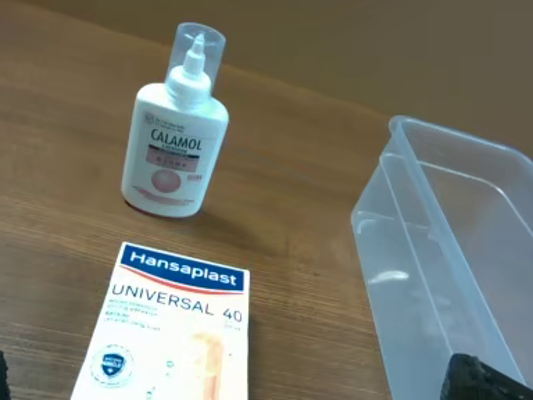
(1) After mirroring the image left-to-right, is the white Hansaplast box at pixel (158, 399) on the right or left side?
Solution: Right
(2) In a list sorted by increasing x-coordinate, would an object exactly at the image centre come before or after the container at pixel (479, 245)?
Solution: Before
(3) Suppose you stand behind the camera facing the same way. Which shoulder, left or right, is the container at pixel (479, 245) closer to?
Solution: Right
